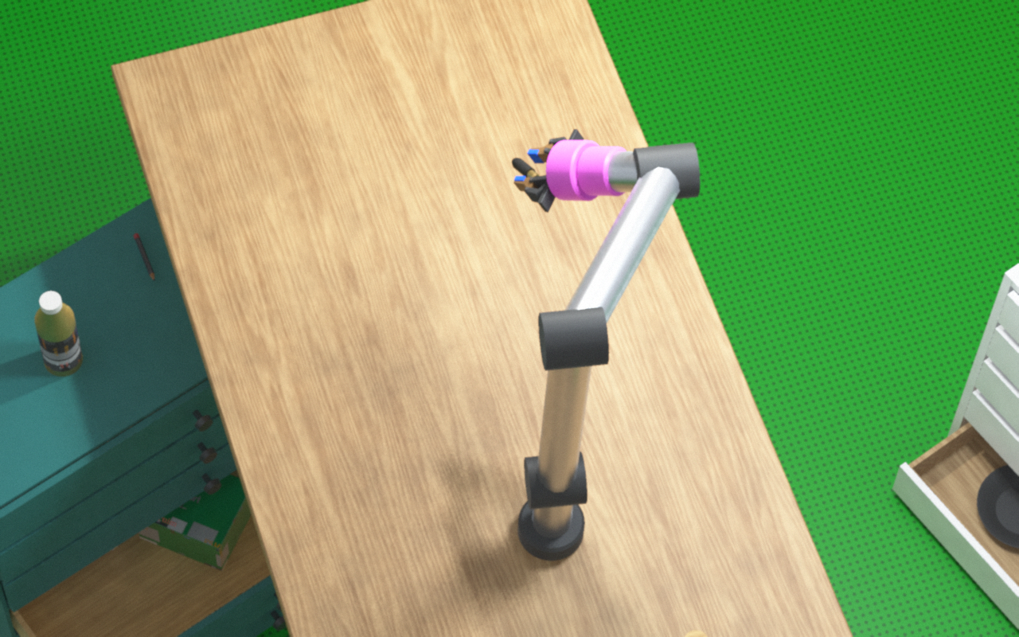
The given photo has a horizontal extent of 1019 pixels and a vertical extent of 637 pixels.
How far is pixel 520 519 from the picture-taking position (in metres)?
3.784

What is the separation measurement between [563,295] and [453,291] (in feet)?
0.496

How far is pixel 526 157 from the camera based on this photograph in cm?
409.9

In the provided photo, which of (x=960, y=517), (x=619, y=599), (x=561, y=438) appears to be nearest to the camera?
(x=561, y=438)

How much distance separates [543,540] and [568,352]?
548 mm

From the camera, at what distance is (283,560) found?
3.782m

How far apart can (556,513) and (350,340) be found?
426 millimetres

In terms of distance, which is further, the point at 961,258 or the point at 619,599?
the point at 961,258

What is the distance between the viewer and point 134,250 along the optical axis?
426.5cm

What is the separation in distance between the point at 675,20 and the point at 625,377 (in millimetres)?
1358

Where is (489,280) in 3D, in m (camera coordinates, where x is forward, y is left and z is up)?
(3.998, 0.027, 0.052)

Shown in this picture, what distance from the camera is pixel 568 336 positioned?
327.8 centimetres

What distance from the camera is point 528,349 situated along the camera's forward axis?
3946 mm

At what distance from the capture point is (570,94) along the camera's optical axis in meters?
4.153

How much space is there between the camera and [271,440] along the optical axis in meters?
3.868

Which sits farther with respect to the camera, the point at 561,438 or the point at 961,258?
the point at 961,258

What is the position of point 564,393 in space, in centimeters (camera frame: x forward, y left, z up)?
(338.7, -6.5, -8.8)

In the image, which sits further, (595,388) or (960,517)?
(960,517)

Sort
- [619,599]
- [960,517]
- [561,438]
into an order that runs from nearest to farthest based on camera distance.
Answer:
[561,438]
[619,599]
[960,517]

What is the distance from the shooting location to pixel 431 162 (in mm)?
4089

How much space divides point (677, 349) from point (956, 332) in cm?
102.8

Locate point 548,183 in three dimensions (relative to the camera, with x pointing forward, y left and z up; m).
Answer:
(3.605, -0.048, 0.168)

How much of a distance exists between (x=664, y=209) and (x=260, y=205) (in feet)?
2.579
